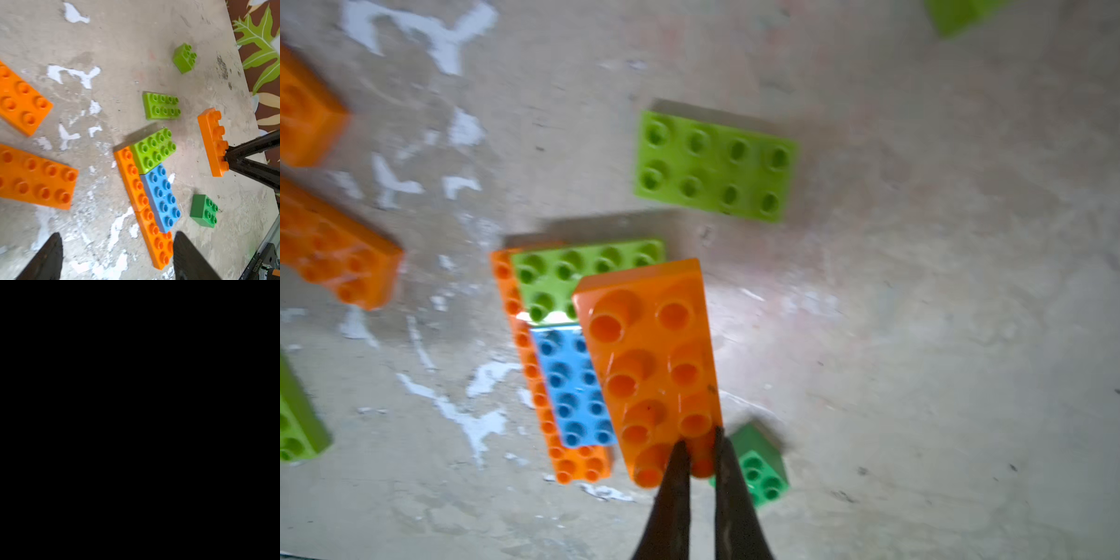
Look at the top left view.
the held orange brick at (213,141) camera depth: 19.7 cm.
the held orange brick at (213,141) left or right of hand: Right.
